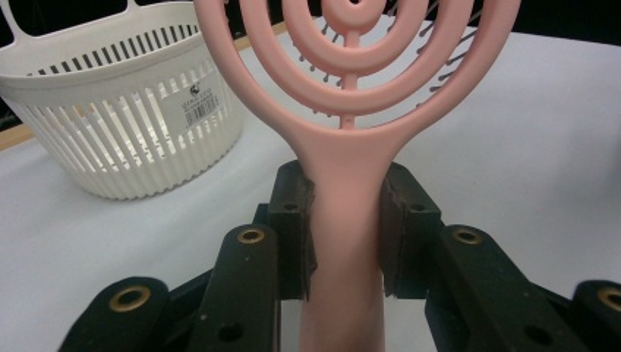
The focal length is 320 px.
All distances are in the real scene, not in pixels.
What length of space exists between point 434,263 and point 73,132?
0.218 metres

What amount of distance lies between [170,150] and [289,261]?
0.594ft

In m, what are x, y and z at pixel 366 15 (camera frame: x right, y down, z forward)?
(0.013, -0.038, 0.074)

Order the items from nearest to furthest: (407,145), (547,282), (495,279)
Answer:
(495,279) → (547,282) → (407,145)

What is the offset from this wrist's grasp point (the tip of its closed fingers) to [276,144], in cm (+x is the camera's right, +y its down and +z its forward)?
(-4.1, -3.6, 17.1)

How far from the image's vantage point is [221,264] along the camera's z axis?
6.2 cm

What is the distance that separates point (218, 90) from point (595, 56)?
43.8 centimetres

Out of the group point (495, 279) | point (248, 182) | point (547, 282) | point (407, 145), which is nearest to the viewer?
point (495, 279)

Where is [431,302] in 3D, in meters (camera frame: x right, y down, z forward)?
(0.028, 0.029, 0.073)

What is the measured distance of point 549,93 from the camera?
32.1cm

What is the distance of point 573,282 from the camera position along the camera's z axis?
17.1cm

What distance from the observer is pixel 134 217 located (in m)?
0.227

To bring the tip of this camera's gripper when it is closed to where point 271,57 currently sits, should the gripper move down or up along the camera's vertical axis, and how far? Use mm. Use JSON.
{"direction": "up", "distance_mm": 34}

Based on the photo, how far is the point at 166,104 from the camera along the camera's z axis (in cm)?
20.5

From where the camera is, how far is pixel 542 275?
17.4 cm

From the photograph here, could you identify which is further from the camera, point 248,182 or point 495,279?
point 248,182

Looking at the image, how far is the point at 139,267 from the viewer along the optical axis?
195mm

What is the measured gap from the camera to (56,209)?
23.9 centimetres

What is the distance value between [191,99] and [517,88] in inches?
12.72

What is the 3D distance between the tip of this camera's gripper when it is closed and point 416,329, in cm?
9.2

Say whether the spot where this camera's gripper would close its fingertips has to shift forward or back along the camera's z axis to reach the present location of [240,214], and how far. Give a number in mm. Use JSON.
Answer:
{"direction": "forward", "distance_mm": 109}

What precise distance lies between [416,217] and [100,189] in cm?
24.1

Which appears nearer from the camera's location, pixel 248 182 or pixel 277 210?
pixel 277 210

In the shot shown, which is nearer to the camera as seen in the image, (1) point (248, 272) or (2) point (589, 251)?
(1) point (248, 272)

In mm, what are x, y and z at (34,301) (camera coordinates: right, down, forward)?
(-159, 72, 182)

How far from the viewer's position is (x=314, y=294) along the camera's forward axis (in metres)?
0.092

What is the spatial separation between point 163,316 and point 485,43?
0.300ft
